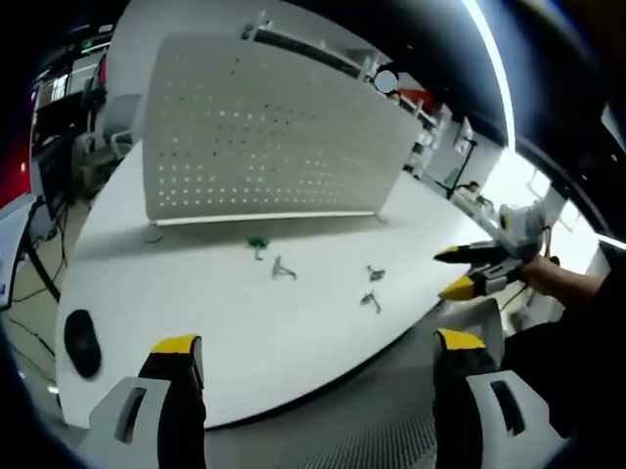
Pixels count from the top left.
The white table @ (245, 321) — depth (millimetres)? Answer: Its depth is about 271 mm.
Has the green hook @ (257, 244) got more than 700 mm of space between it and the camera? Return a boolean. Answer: False
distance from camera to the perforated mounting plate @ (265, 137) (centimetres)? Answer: The depth is 35.8 cm.
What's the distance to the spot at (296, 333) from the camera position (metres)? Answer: Somewhere near 0.285 m.
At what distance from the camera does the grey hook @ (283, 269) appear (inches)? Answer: 14.9 in from the camera.
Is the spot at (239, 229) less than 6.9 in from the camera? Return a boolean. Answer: False
